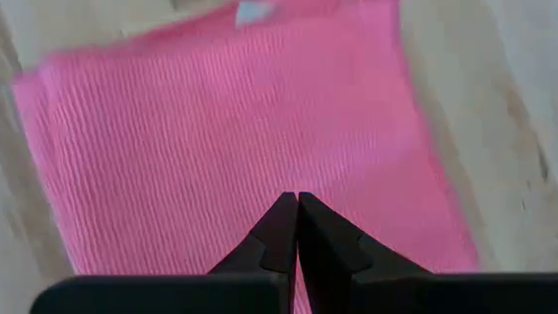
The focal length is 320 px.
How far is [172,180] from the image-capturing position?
0.481ft

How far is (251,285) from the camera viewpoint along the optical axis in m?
0.035

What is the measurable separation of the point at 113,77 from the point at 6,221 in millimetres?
78

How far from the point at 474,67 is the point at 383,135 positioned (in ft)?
0.204

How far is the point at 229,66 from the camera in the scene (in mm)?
153

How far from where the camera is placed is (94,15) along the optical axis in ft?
0.473

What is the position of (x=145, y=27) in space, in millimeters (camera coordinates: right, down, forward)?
(-63, -61, 147)

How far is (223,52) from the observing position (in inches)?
6.00

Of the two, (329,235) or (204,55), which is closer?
(329,235)

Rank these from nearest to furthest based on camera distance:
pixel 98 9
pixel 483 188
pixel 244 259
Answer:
pixel 244 259 < pixel 98 9 < pixel 483 188

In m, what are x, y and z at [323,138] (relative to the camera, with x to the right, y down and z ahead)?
(0.021, -0.009, 0.157)

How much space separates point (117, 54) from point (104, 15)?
0.064 feet

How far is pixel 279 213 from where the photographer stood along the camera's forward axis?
85 mm

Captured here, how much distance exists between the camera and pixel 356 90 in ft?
0.527

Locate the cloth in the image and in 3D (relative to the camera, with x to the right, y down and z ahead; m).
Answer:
(241, 131), at (-0.018, -0.012, 0.152)

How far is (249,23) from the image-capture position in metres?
0.155

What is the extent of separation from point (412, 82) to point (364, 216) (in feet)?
0.235

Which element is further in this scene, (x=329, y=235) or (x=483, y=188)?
(x=483, y=188)
